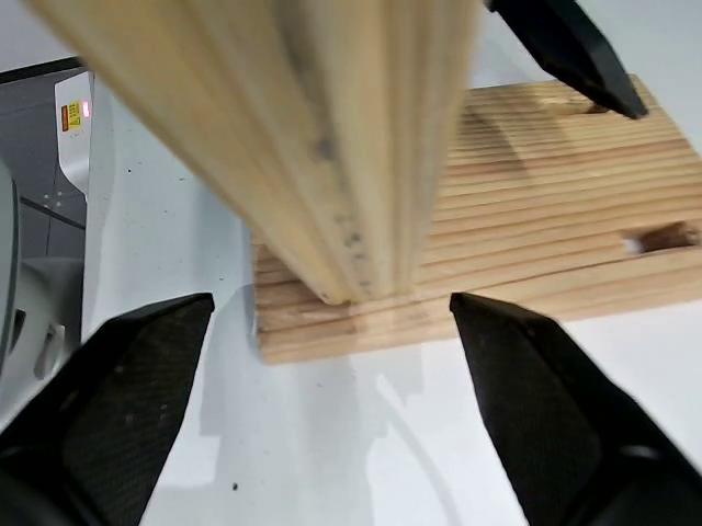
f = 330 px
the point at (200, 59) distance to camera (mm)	41
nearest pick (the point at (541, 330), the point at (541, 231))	point at (541, 330)
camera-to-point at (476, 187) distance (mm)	169
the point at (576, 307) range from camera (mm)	146
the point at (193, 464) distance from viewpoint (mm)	136
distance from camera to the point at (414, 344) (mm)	150
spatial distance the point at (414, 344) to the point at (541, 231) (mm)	82
